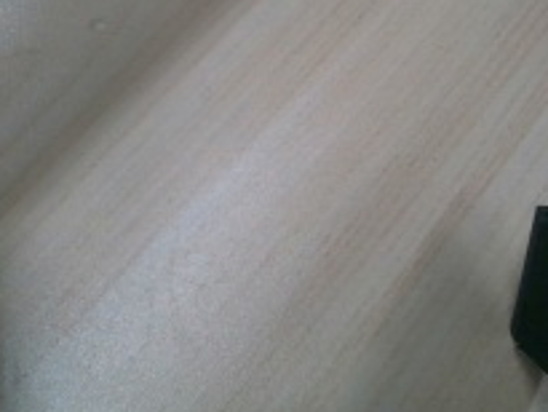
Give a pixel on the light wooden table, and its distance along the optical axis in inches. (x=172, y=137), 5 inches
Okay, the spot at (x=426, y=36) versus the spot at (x=375, y=351): which one's closer to the camera? Tell me briefly. The spot at (x=375, y=351), by the look of it.
How far is the spot at (x=247, y=49) located from the spot at (x=370, y=330) in inches? A rough figure will do. Answer in a sentence. My estimate is 3 inches.
